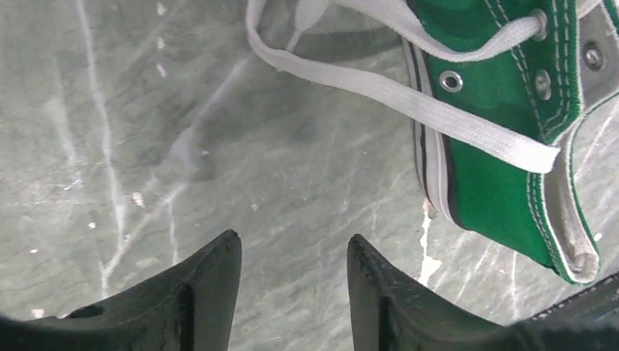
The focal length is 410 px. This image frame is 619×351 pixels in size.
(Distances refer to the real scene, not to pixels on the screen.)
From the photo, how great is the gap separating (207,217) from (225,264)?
5.9 centimetres

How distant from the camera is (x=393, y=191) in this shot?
0.213 m

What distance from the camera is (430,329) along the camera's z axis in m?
0.064

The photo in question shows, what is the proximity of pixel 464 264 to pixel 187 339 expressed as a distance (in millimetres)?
234

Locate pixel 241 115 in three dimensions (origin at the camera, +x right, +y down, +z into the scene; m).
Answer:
(-0.027, -0.023, 0.160)

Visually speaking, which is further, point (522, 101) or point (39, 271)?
point (39, 271)

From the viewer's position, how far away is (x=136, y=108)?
143 millimetres

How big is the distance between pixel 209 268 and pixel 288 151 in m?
0.081

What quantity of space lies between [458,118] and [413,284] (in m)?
0.070

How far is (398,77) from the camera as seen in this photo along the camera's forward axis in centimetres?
17.9

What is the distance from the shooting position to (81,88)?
133 mm

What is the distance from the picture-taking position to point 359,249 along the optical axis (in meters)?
0.123

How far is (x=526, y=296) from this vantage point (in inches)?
13.32

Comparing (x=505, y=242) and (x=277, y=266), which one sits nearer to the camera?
(x=505, y=242)

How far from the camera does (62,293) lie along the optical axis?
0.551ft

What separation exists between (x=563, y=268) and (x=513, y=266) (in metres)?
0.147

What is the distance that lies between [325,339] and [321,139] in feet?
0.471

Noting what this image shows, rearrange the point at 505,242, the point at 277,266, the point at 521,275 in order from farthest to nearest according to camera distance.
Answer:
the point at 521,275
the point at 277,266
the point at 505,242

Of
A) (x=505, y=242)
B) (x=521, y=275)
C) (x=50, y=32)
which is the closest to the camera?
(x=50, y=32)

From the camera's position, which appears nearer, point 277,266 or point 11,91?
point 11,91

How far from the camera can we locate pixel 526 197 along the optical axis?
0.531 feet

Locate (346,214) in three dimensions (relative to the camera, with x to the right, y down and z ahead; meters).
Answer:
(0.019, 0.020, 0.209)

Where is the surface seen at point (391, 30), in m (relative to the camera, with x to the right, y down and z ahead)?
(0.033, -0.058, 0.166)
